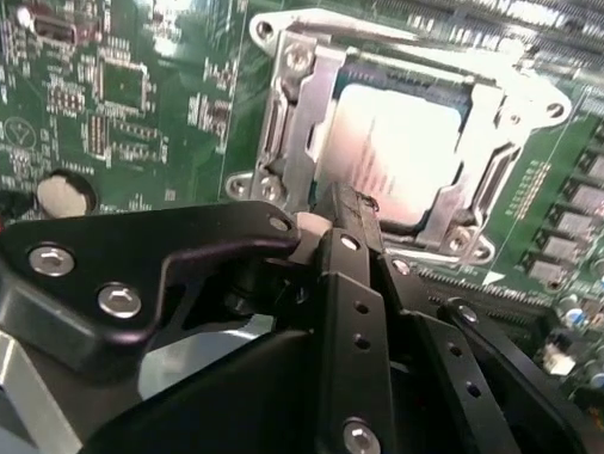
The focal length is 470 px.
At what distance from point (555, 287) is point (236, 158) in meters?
0.13

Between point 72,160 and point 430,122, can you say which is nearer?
point 430,122

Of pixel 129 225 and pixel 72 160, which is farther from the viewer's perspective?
pixel 72 160

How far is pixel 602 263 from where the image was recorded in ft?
0.56

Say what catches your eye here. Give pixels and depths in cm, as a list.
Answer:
- cpu [393, 149]: 15.6 cm
- green motherboard [112, 85]: 16.7 cm

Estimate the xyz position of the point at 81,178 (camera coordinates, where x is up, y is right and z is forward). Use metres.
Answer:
(0.019, -0.086, 0.186)

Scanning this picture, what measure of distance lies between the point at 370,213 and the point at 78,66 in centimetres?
11.3

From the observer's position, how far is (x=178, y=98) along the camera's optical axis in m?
0.17

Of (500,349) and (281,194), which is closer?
(500,349)

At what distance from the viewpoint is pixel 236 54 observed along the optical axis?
6.13 inches

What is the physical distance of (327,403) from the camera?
65 millimetres

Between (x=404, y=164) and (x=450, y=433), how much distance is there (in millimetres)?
99

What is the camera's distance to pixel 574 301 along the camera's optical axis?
7.10 inches

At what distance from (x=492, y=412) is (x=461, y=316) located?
0.126 feet

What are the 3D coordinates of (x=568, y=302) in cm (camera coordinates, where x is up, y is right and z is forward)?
(-3.0, 10.4, 18.0)

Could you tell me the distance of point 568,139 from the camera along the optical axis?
153mm

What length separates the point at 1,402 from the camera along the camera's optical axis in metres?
0.07

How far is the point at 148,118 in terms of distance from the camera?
171 millimetres
